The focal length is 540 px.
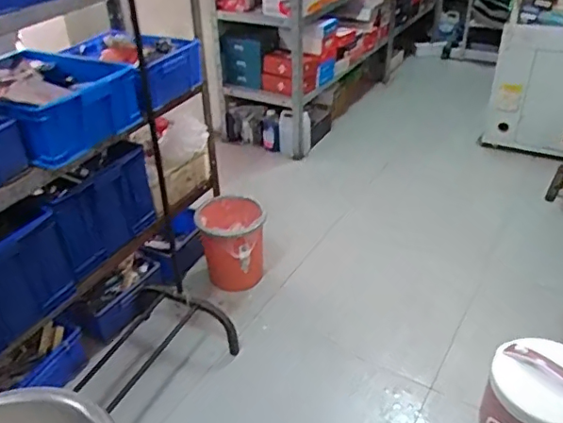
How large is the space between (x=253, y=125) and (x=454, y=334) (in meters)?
1.517

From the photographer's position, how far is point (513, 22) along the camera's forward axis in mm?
2458

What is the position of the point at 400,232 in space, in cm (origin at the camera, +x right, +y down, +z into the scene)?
(46.0, 8.3, 213.8)

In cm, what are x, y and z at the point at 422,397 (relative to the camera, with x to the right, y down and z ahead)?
(39.2, 51.8, 153.3)

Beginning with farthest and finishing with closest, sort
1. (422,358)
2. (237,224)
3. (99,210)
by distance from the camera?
(237,224) → (422,358) → (99,210)

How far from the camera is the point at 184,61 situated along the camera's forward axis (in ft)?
5.426

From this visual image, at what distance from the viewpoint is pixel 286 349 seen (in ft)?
5.437

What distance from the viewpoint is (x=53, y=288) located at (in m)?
1.469

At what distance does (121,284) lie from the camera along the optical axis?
66.76 inches

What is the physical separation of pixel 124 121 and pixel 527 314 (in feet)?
4.632

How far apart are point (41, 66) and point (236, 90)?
125.9cm

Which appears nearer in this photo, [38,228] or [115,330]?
[38,228]

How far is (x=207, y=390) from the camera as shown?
157.3cm

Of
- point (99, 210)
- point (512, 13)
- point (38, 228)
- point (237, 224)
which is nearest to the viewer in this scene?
point (38, 228)

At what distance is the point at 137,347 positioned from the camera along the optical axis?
1586mm

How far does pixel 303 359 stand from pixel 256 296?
12.44 inches

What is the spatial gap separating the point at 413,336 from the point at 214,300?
2.178 ft

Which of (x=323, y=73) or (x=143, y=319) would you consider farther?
(x=323, y=73)

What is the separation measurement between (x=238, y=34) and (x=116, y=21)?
0.881 metres

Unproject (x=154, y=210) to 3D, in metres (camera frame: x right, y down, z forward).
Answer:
(-0.405, -0.005, 1.692)

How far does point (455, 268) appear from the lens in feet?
6.562

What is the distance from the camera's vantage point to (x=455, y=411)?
1495 mm

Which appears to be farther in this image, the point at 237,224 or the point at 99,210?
the point at 237,224
